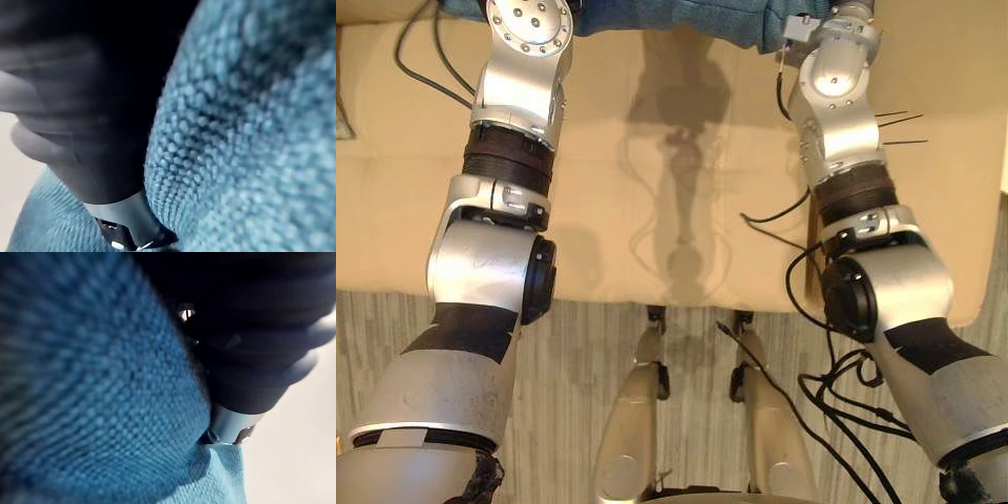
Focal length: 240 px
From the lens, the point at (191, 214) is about 58 millimetres away.
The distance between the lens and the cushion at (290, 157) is 39 millimetres.
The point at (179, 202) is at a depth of 59 millimetres.
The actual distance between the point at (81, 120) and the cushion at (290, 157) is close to 47 millimetres.
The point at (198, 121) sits 47 millimetres from the camera.
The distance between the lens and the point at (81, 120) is 61 millimetres.
